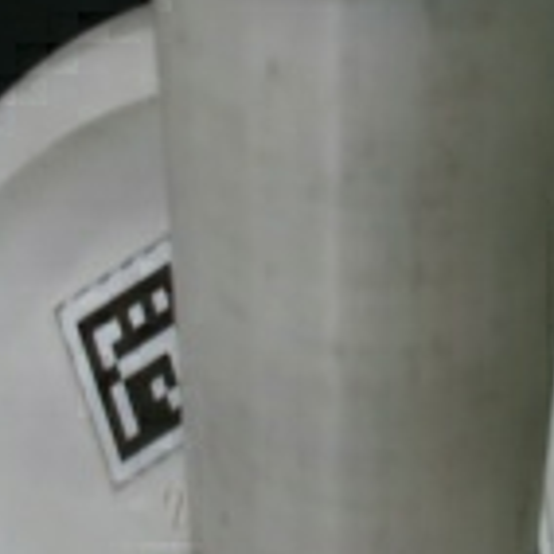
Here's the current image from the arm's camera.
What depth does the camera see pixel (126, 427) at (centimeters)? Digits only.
13.5
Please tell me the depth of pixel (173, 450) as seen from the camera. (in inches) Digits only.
5.4
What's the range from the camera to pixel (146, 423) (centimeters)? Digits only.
13.5
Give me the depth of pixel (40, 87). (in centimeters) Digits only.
11.0
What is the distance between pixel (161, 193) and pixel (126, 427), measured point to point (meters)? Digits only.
0.031
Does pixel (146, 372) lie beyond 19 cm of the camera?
No.
